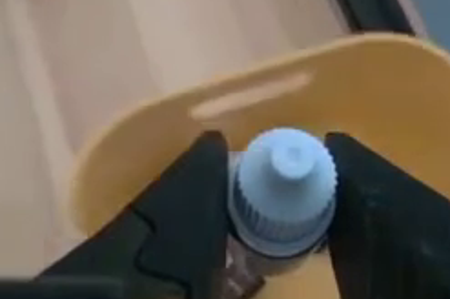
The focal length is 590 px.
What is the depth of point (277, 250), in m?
0.09
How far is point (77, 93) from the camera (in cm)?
27.7
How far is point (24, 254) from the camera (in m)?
0.25
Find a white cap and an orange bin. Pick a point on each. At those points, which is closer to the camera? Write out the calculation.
White cap: pixel (281, 201), depth ~ 8.3 cm
Orange bin: pixel (378, 88), depth ~ 24.1 cm
Comparison: 8.3 < 24.1
Answer: white cap
